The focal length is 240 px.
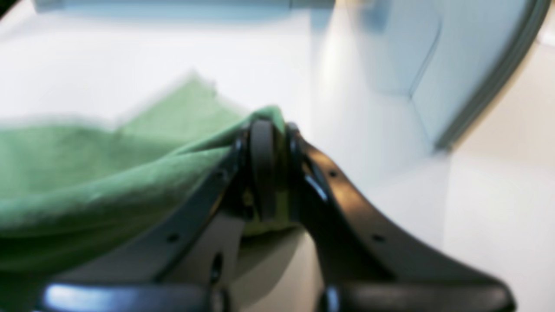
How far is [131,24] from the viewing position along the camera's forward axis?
0.531m

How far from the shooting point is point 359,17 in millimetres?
557

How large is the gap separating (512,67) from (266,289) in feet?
0.981

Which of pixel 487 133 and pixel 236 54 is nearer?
pixel 487 133

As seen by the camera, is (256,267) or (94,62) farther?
(94,62)

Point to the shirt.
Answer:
[108,186]

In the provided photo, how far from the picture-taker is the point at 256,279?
20.9 cm

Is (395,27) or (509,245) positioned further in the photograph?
(395,27)

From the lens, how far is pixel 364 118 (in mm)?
352

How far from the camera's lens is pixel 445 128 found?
0.284 metres

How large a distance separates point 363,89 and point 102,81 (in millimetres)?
439

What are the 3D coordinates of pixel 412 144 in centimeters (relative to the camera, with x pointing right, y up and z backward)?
(18.2, 1.6, -32.3)

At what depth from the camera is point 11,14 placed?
569 mm

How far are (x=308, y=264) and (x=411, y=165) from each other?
186 mm

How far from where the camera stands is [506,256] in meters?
0.237

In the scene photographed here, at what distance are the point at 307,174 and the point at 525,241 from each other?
30.8cm

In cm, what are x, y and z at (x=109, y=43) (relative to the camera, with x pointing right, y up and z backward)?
(-34.3, 22.9, -48.0)

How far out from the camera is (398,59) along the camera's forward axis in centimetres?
41.1
